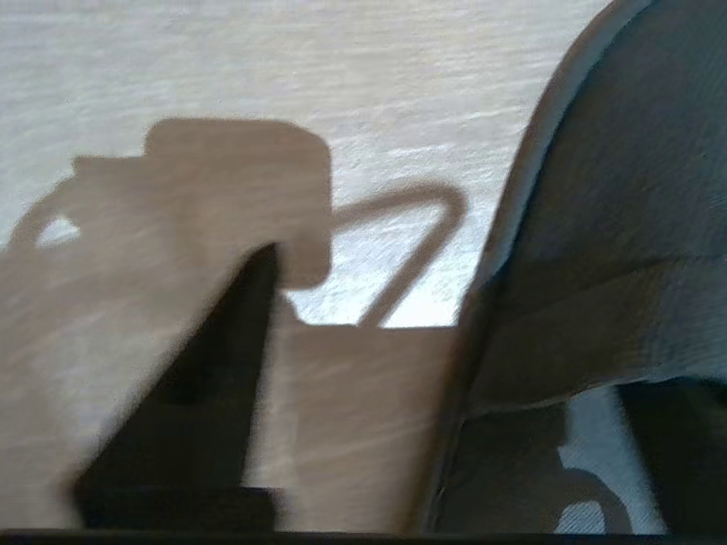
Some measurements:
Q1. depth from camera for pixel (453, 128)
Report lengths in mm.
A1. 133

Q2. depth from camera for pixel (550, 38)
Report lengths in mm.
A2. 132

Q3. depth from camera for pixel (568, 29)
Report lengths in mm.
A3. 132

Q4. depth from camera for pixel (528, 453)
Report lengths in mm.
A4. 123

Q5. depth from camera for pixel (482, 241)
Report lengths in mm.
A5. 139

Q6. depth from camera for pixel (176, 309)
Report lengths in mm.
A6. 131

